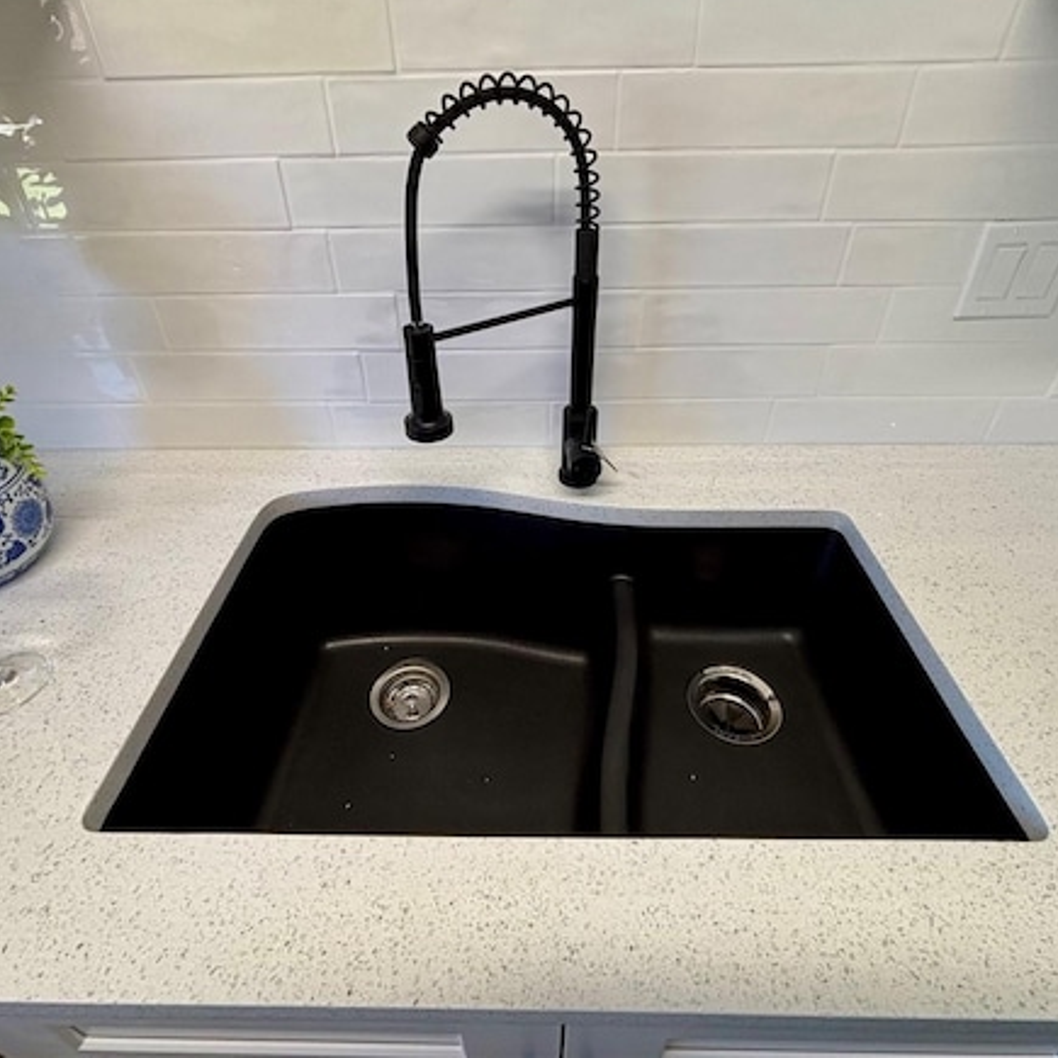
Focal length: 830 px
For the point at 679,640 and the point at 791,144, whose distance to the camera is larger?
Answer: the point at 679,640
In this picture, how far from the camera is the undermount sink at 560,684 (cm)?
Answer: 87.9 cm
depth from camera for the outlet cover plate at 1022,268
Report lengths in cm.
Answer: 78.3 cm
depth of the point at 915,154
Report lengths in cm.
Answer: 72.4 cm
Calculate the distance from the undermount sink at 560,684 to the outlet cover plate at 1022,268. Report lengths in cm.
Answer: 60.7 cm
